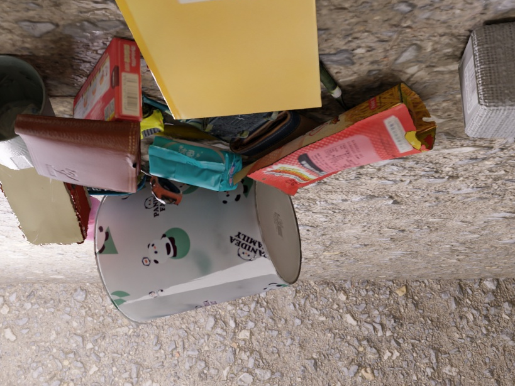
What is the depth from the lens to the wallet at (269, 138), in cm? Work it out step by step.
Edge pixels: (235, 153), (305, 115)
Real size across the line of sight ≈ 9.5 cm
Apparent size = sqrt((305 - 235)^2 + (153 - 115)^2) = 80 px
Focal length ≈ 580 px
Depth = focal length * real size / apparent size = 580 * 9.5 / 80 = 68.9 cm
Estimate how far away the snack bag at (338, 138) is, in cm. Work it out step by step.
Edge pixels: (236, 181), (413, 90)
Real size across the line of sight ≈ 22.3 cm
Apparent size = sqrt((413 - 236)^2 + (181 - 90)^2) = 199 px
Depth = focal length * real size / apparent size = 580 * 22.3 / 199 = 65.0 cm
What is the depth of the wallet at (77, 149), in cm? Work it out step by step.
Edge pixels: (14, 130), (140, 138)
Real size across the line of sight ≈ 11.2 cm
Apparent size = sqrt((140 - 14)^2 + (138 - 130)^2) = 126 px
Depth = focal length * real size / apparent size = 580 * 11.2 / 126 = 51.6 cm
